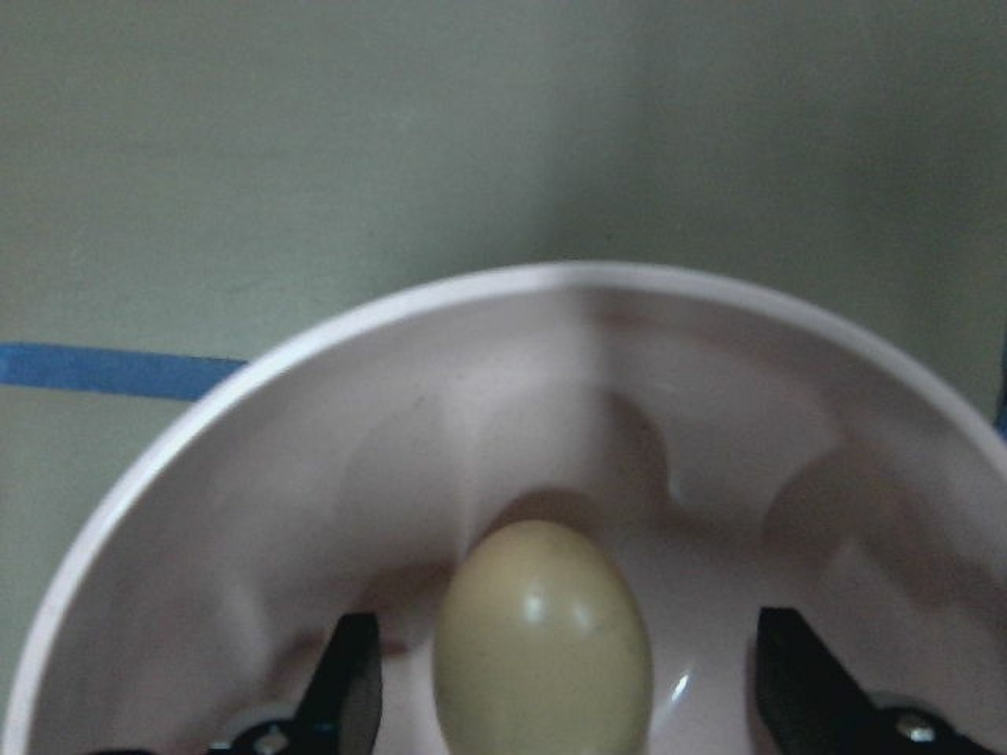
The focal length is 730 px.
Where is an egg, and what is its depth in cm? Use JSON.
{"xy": [543, 672], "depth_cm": 12.4}
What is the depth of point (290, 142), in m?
0.16
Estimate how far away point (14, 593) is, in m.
0.17
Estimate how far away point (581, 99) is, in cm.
15.7
